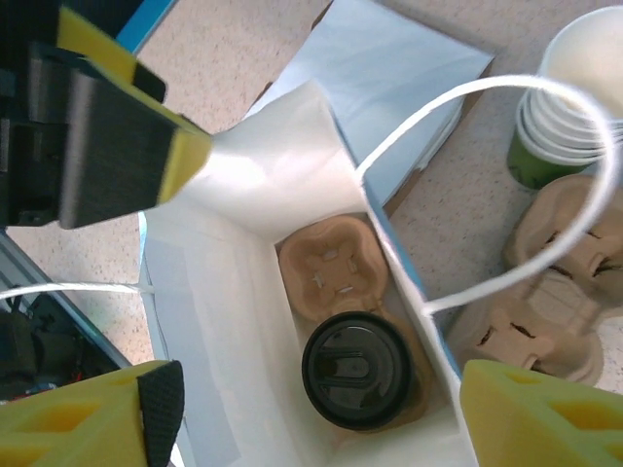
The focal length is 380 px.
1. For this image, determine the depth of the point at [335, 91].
roughly 434 mm
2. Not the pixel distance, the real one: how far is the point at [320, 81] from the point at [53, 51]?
roughly 353 mm
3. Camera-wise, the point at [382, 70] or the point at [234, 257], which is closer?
the point at [234, 257]
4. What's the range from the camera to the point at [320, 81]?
roughly 443 mm
